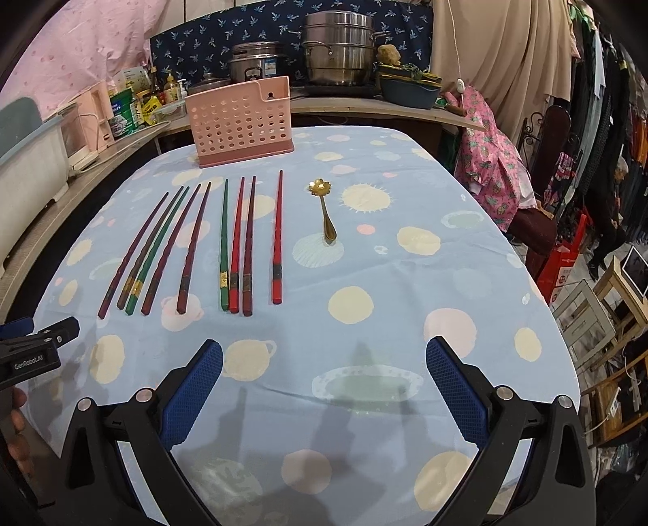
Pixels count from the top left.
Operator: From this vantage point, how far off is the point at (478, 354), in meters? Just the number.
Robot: 0.161
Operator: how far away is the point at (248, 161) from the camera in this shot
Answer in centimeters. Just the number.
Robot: 40.9
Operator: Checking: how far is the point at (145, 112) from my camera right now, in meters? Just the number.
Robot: 0.718
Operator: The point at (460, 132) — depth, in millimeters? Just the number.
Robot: 767
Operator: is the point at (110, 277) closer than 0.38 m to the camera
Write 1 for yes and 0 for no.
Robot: 1
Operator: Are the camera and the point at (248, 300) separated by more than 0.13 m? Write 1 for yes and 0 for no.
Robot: 1
